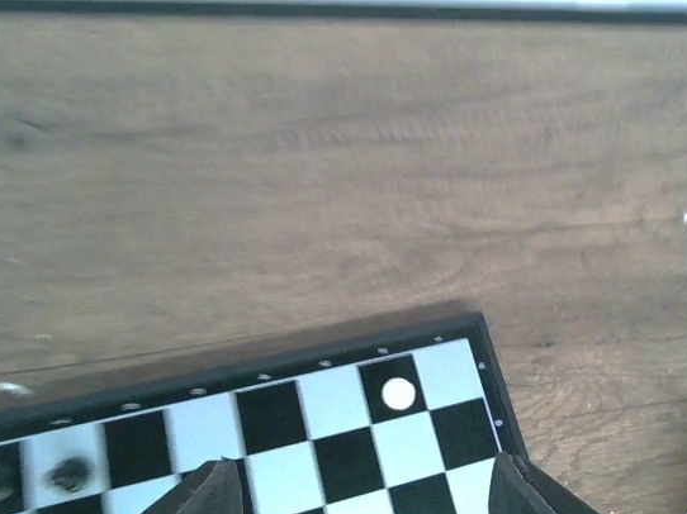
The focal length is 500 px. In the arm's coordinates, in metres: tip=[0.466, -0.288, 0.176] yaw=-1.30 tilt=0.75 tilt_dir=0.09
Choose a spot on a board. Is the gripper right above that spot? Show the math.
Board: at (365, 442)
Going straight down, the gripper lands at: (314, 472)
Gap right in the picture ≈ 0.026 m
Gap up in the picture ≈ 0.015 m
Picture right, in the arm's axes = (cos(yaw), sin(yaw)) = (cos(-1.30), sin(-1.30)) = (0.267, -0.964)
Picture up, in the arm's axes = (-sin(yaw), cos(yaw)) = (0.964, 0.267)
Move = gap right · picture right + gap up · picture up = 0.026 · (0.267, -0.964) + 0.015 · (0.964, 0.267) = (0.021, -0.021) m
New position = tip + move = (0.466, -0.288) + (0.021, -0.021) = (0.487, -0.309) m
Distance to move = √(0.021² + (-0.021)²) = 0.030 m
Lined up (within 0.02 m)? 0.030 ≥ 0.02, so no
